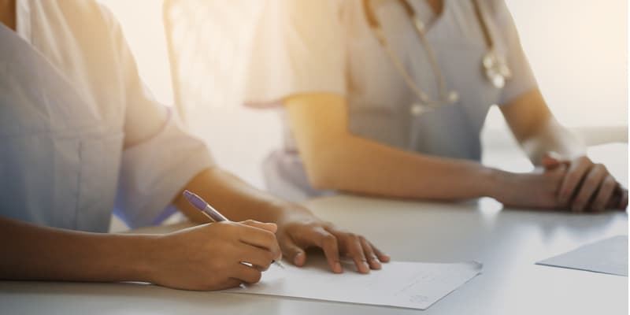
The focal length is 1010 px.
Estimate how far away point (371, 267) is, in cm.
105.0
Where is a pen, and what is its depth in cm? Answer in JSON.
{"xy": [210, 212], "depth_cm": 100.1}
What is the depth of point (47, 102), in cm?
112.2
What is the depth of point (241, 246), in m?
0.966
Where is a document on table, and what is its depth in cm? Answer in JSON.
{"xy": [369, 285], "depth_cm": 99.1}
